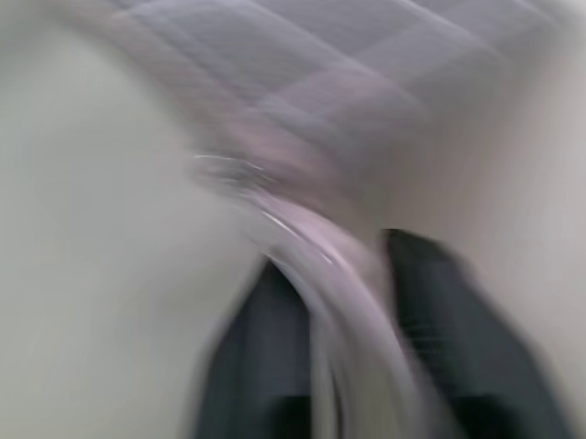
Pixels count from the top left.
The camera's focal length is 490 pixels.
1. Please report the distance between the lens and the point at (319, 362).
6.3 cm
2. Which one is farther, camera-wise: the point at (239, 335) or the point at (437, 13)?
the point at (437, 13)
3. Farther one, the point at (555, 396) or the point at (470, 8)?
the point at (470, 8)
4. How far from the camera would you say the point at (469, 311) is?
6.7 cm
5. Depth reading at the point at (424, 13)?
13.2 cm
